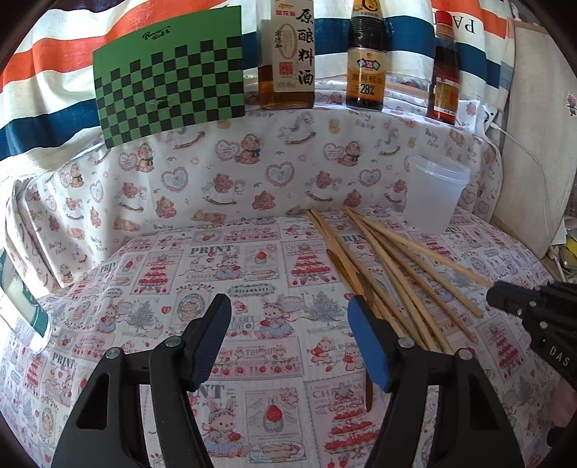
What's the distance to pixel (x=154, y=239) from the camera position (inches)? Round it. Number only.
11

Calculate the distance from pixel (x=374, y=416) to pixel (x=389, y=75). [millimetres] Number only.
411

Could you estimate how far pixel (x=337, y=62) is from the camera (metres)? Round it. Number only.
0.25

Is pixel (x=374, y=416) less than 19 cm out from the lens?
yes

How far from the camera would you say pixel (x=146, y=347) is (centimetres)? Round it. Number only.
15

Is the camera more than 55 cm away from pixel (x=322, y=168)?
no

